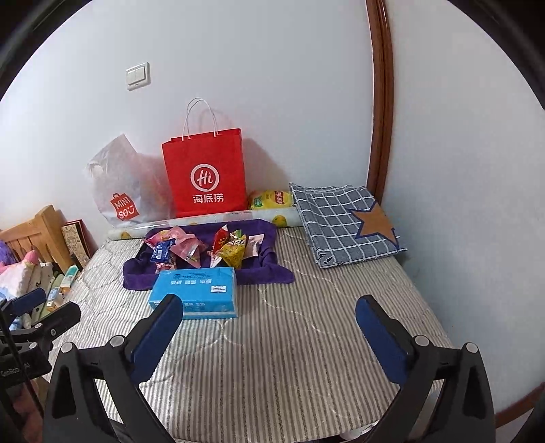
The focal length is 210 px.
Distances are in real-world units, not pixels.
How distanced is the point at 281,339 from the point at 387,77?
2.611 ft

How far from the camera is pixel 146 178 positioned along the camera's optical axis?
1.795 ft

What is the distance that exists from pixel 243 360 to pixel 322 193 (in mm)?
536

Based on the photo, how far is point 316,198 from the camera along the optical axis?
2.071 ft

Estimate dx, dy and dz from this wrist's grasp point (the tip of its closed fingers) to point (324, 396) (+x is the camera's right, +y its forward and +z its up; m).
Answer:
(0.078, 0.101, -0.195)

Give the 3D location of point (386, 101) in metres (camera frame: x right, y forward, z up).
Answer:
(0.390, 0.505, 0.449)

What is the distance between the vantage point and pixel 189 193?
0.59m

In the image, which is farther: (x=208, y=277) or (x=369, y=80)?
(x=369, y=80)

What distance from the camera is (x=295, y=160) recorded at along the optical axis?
2.196 ft

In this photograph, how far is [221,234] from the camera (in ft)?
1.54

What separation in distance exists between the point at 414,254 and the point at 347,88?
1.882 ft

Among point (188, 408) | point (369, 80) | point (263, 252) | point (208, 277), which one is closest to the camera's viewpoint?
point (188, 408)

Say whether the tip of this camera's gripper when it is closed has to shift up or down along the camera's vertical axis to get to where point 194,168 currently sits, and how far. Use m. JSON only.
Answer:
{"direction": "up", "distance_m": 0.229}

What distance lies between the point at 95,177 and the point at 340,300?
0.73 m

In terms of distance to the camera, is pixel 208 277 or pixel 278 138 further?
pixel 278 138

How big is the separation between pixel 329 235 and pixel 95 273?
66.5 cm

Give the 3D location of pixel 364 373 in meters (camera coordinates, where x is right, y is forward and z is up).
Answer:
(0.150, 0.252, -0.213)

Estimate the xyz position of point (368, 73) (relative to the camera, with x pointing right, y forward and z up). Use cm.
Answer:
(33.7, 48.7, 55.6)

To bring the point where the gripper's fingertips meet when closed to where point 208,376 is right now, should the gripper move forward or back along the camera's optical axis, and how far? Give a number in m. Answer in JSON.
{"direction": "forward", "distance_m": 0.130}

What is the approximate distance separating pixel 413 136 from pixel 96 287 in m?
0.98

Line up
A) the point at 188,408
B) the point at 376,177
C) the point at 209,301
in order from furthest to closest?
the point at 376,177
the point at 209,301
the point at 188,408

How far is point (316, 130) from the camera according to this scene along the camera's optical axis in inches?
24.12

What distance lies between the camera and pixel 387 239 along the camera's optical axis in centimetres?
49.6

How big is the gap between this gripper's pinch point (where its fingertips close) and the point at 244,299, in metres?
0.29

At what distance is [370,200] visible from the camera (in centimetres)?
60.4

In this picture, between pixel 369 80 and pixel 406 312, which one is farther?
pixel 369 80

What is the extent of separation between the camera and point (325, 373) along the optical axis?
0.860 feet
